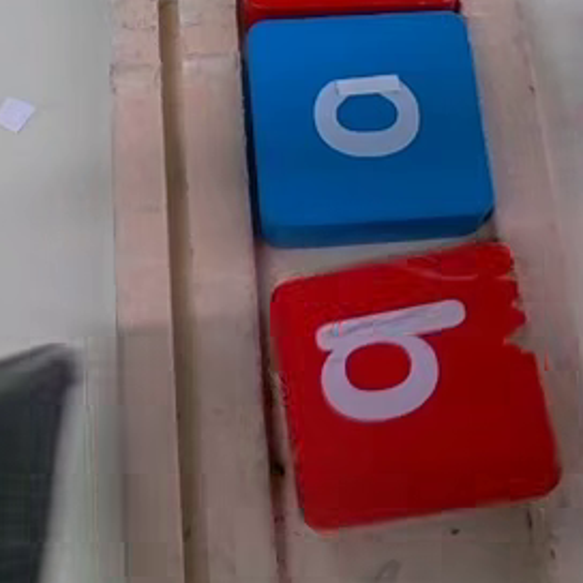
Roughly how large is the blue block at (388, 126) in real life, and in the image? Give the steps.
True size ≈ 3.1 cm
Opposite edges: (253, 136), (482, 120)
Size in pixels = √((482 - 253)² + (136 - 120)²) = 230 px
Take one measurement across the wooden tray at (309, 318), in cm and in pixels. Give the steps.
True size ≈ 5.9 cm
Opposite edges: (118, 325), (570, 310)
Size in pixels = √((570 - 118)² + (325 - 310)²) = 452 px
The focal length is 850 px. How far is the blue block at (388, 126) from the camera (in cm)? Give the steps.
Depth = focal length × true size / size in pixels = 850 × 3.1 / 230 = 11.5 cm
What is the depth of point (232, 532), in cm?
10.3
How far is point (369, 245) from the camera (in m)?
0.115
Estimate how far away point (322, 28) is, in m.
0.117
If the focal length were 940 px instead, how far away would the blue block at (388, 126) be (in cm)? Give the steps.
Depth = focal length × true size / size in pixels = 940 × 3.1 / 230 = 12.7 cm
